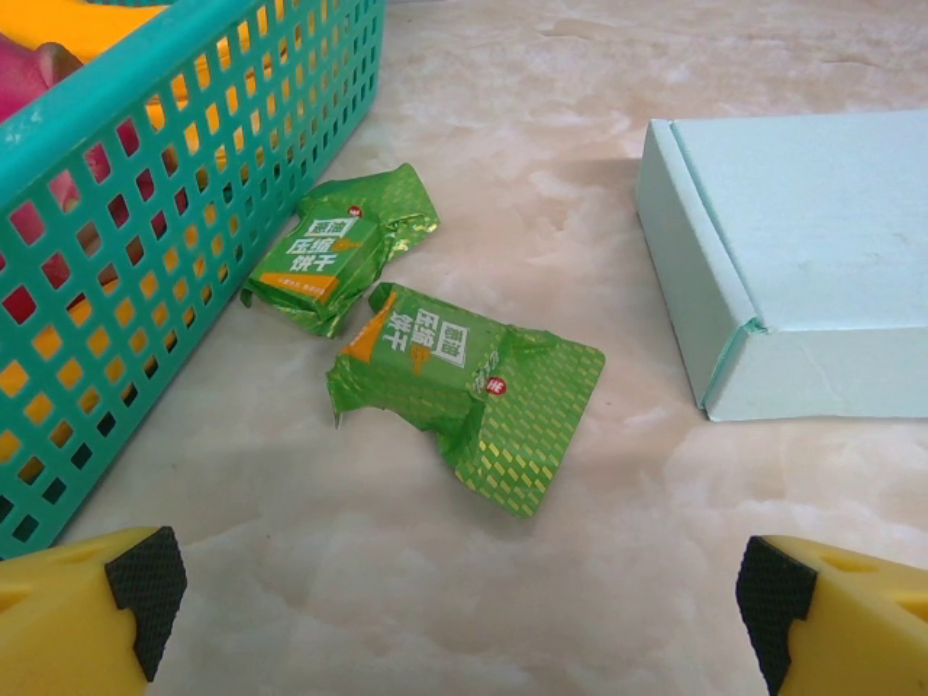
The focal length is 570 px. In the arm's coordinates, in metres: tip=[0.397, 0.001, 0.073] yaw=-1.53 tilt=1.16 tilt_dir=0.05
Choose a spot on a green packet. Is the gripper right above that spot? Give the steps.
Green packet: at (500, 390)
Spot straight below the gripper: (461, 651)
Offset right in the image ≈ 0.012 m
Offset up in the image ≈ 0.069 m
Image right, in the arm's axes = (cos(yaw), sin(yaw)) = (cos(-1.53), sin(-1.53)) = (0.041, -0.999)
Image up, in the arm's axes = (-sin(yaw), cos(yaw)) = (0.999, 0.041)
Move = offset right × image right + offset up × image up = 0.012 × (0.041, -0.999) + 0.069 × (0.999, 0.041) = (0.069, -0.009) m
Goal = tip + move = (0.397, 0.001) + (0.069, -0.009) = (0.466, -0.008) m
Length of the move = √(0.069² + (-0.009)²) = 0.070 m
Lined up (within 0.02 m)? 0.070 ≥ 0.02, so no
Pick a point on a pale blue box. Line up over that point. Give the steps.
Pale blue box: at (785, 225)
Spot straight below the gripper: (461, 651)
Offset right in the image ≈ 0.096 m
Offset up in the image ≈ 0.104 m
Image right, in the arm's axes = (cos(yaw), sin(yaw)) = (cos(-1.53), sin(-1.53)) = (0.041, -0.999)
Image up, in the arm's axes = (-sin(yaw), cos(yaw)) = (0.999, 0.041)
Move = offset right × image right + offset up × image up = 0.096 × (0.041, -0.999) + 0.104 × (0.999, 0.041) = (0.108, -0.092) m
Goal = tip + move = (0.397, 0.001) + (0.108, -0.092) = (0.505, -0.091) m
Length of the move = √(0.108² + (-0.092)²) = 0.142 m
Lined up before the move (within 0.02 m)? 0.142 ≥ 0.02, so no
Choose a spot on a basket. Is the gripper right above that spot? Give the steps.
Basket: at (239, 94)
Spot straight below the gripper: (461, 651)
Offset right in the image ≈ -0.066 m
Offset up in the image ≈ 0.133 m
Image right, in the arm's axes = (cos(yaw), sin(yaw)) = (cos(-1.53), sin(-1.53)) = (0.041, -0.999)
Image up, in the arm's axes = (-sin(yaw), cos(yaw)) = (0.999, 0.041)
Move = offset right × image right + offset up × image up = -0.066 × (0.041, -0.999) + 0.133 × (0.999, 0.041) = (0.130, 0.071) m
Goal = tip + move = (0.397, 0.001) + (0.130, 0.071) = (0.527, 0.072) m
Length of the move = √(0.130² + 0.071²) = 0.148 m
Lined up (within 0.02 m)? 0.148 ≥ 0.02, so no
